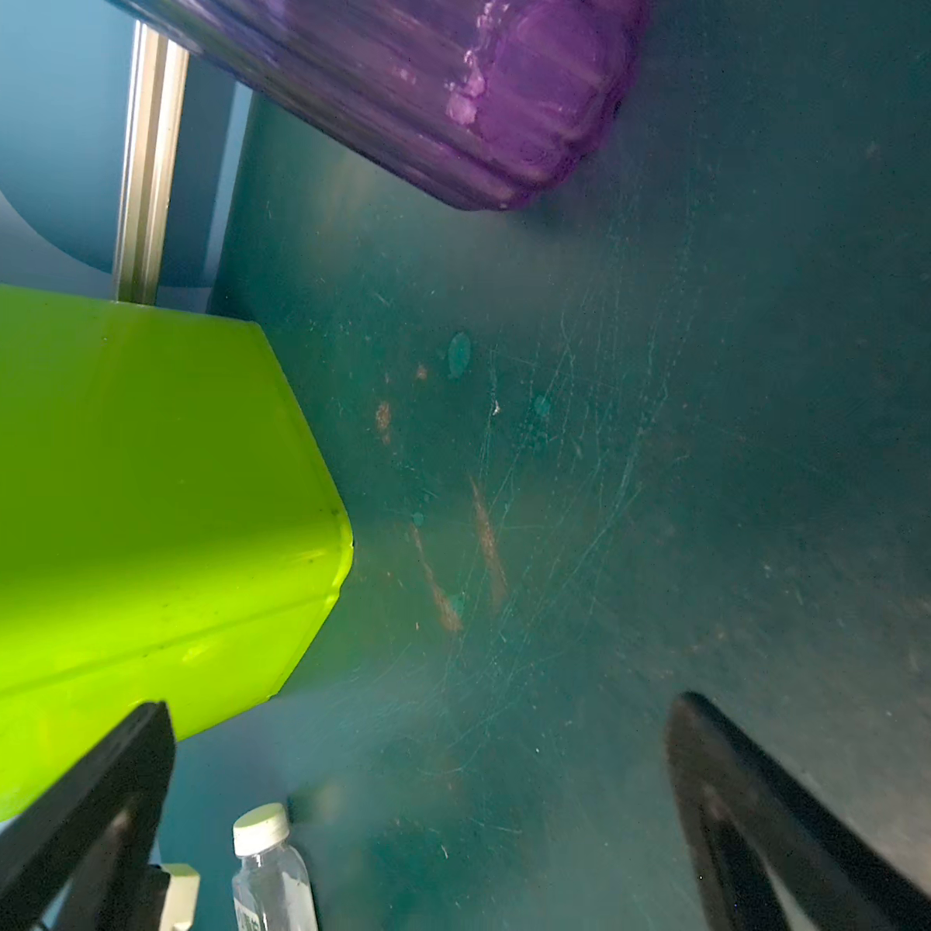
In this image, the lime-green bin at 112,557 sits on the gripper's left.
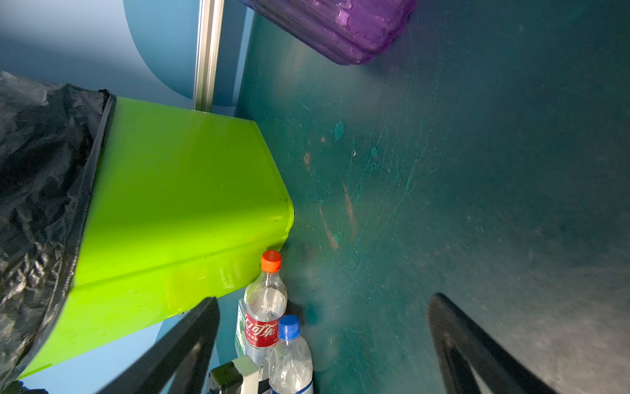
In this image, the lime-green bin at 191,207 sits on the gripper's left.
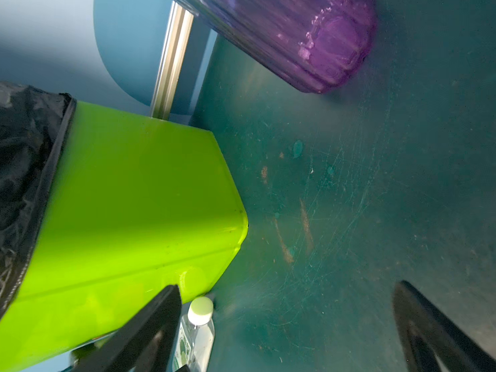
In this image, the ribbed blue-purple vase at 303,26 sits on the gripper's right.
